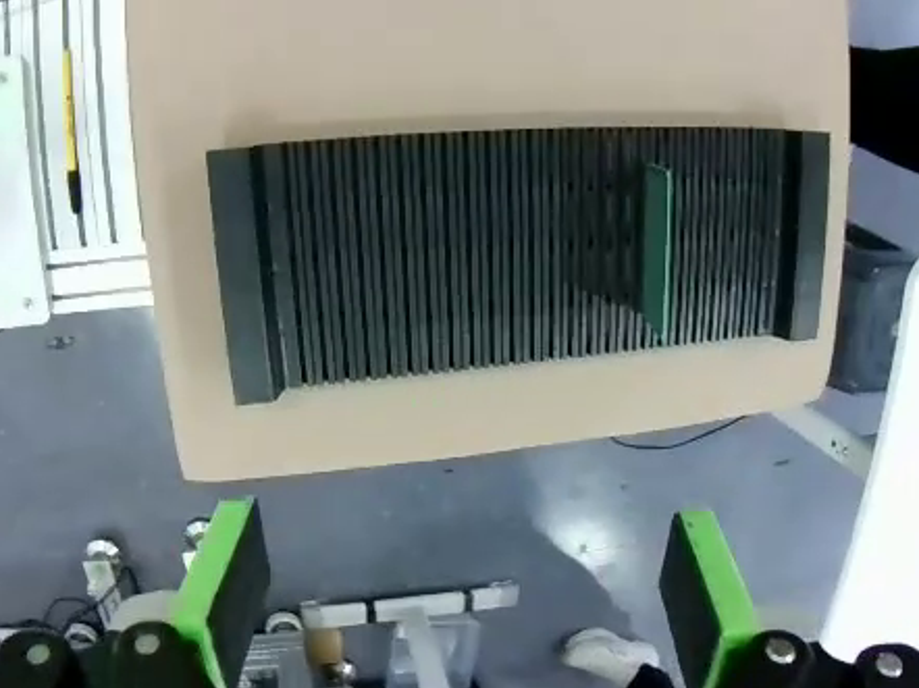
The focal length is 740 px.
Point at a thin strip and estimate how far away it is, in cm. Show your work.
Location: (655, 248)
Endpoints: (655, 331), (659, 165)
Span in the image = √((659 − 655)² + (331 − 165)²) = 166 px
Real span ≈ 12.3 cm
Depth = focal length × real span ÷ span in the image = 740 × 12.3 ÷ 166 = 54.8 cm
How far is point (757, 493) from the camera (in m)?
1.88
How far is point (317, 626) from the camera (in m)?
1.65
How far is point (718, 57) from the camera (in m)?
0.56
